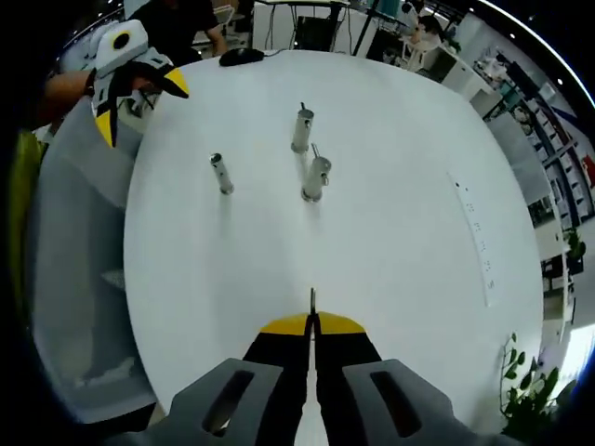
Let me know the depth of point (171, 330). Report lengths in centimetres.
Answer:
16.4 centimetres
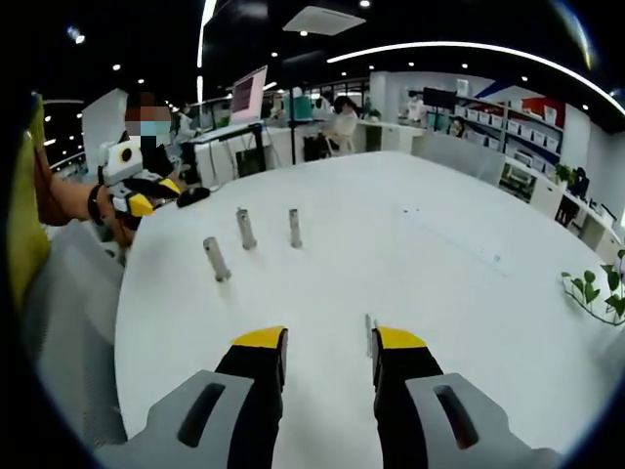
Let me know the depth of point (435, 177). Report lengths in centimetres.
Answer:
65.5 centimetres
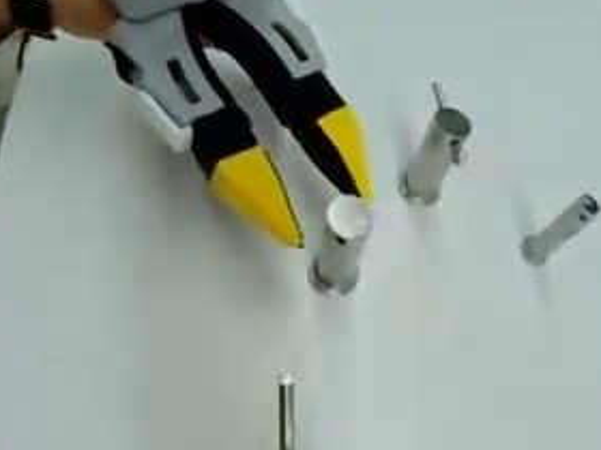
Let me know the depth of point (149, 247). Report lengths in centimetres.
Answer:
24.1 centimetres
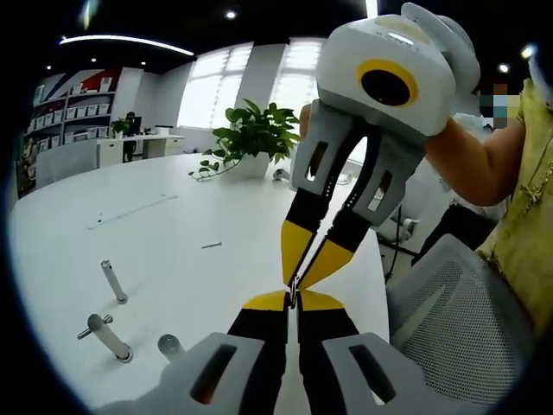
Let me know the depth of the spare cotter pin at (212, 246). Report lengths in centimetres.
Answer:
30.9 centimetres
